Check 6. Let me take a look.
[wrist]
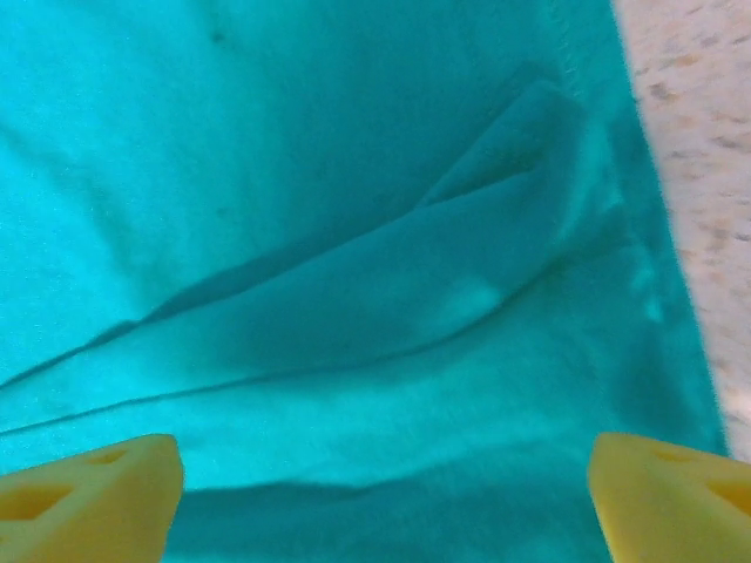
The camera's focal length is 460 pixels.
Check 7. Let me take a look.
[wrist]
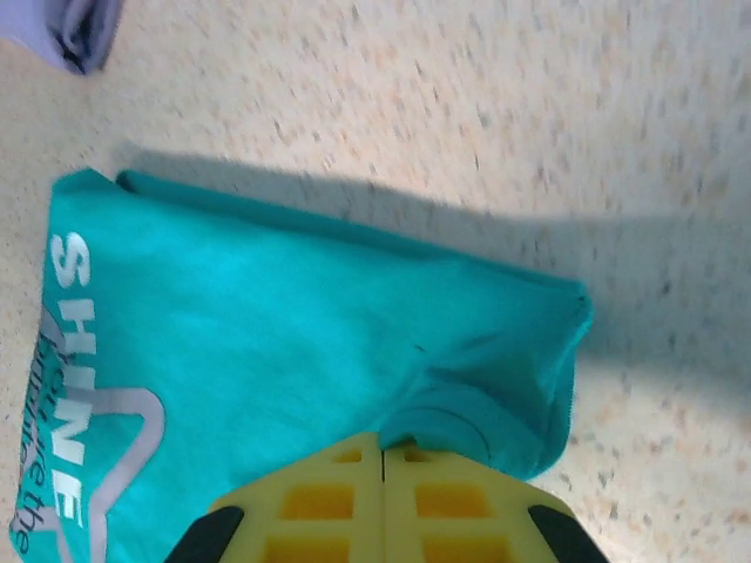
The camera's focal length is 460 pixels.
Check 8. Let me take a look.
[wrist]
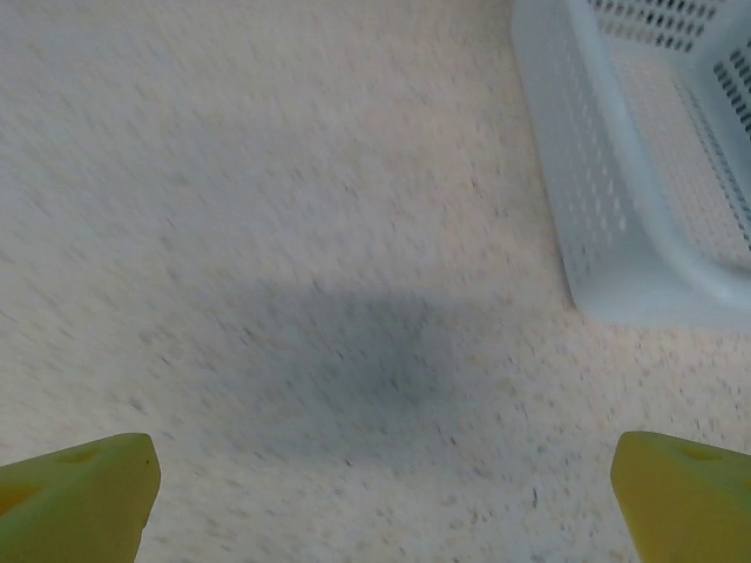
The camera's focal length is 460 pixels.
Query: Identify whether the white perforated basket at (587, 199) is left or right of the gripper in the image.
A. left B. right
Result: B
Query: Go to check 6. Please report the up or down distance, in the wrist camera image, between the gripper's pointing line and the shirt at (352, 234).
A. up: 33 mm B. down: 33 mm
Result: A
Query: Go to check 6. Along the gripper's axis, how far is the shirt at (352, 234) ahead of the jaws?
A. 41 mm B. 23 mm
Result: A
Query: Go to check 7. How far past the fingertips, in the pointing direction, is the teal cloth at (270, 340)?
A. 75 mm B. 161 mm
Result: A
